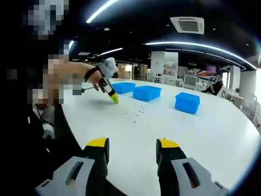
> What's the depth of point (147, 145) in this frame?
It's about 6.7 inches away.
> Tell me: the table at pixel (171, 126) or the bins at pixel (147, 93), which is nearer the camera?
The table is closer.
> From the camera, how far is the resistors at pixel (137, 114)?
12.0 inches, roughly.
> Calculate the distance from the bins at pixel (147, 93) to the table at pixel (171, 126).
Close to 9.4 inches.
> What is the depth value of point (128, 148)?
Roughly 6.3 inches from the viewpoint.
